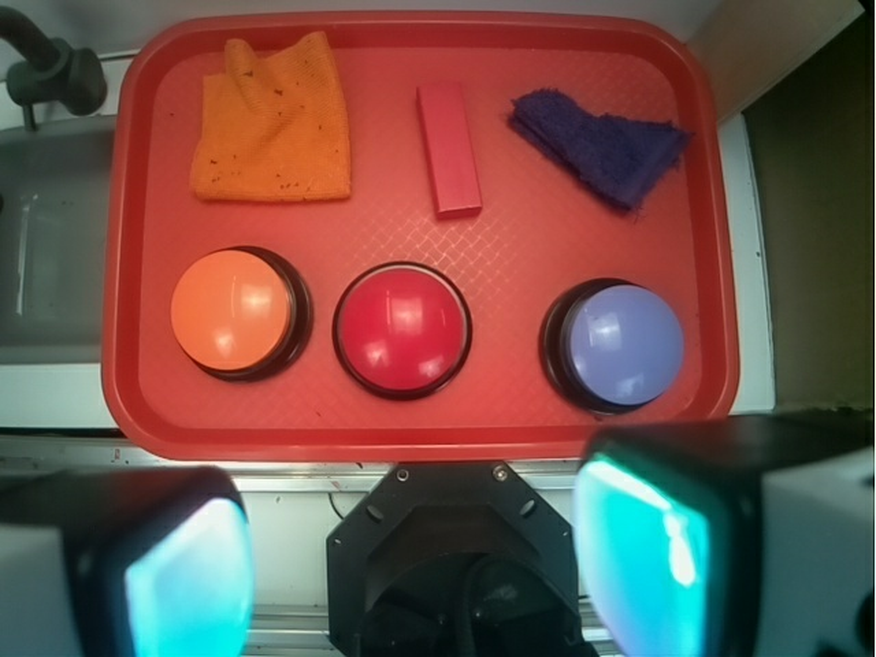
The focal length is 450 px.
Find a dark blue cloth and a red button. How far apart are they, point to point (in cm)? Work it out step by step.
Dark blue cloth: pixel (602, 144), depth ≈ 28.3 cm
Red button: pixel (403, 326), depth ≈ 25.6 cm
Offset in the image plane ≈ 17.3 cm
Depth offset = 28.3 − 25.6 = 2.7 cm
Total distance = √(offset in the image plane² + depth offset²) = √(17.3² + 2.7²) = 17.5 cm
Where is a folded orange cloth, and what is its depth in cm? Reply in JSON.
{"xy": [274, 121], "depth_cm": 28.5}
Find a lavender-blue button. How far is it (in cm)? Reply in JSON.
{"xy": [624, 342], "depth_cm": 25.8}
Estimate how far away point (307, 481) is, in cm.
28.3
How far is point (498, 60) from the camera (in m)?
0.305
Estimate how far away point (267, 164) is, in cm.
28.6
